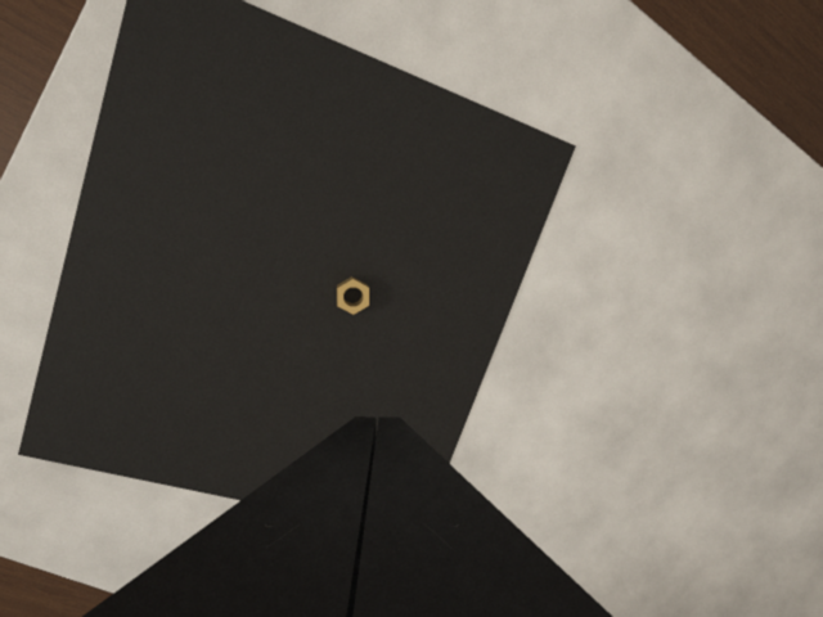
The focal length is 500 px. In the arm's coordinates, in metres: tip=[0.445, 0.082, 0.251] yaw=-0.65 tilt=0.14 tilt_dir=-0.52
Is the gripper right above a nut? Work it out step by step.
Nut: pixel (356, 305)
Spot straight below the gripper: (341, 268)
Error right in the image ≈ 0.008 m
Error up in the image ≈ -0.023 m
Image right, in the arm's axes = (cos(yaw), sin(yaw)) = (cos(-0.65), sin(-0.65)) = (0.796, -0.605)
Image up, in the arm's axes = (-sin(yaw), cos(yaw)) = (0.605, 0.796)
Move = error right * image right + error up * image up = 0.008 * (0.796, -0.605) + (-0.023) * (0.605, 0.796) = (-0.008, -0.023) m
Goal = tip + move = (0.445, 0.082) + (-0.008, -0.023) = (0.437, 0.059) m
Distance to move = sqrt((-0.008)^2 + (-0.023)^2) = 0.024 m
Lined up (within 0.02 m)? 0.024 >= 0.02, so no
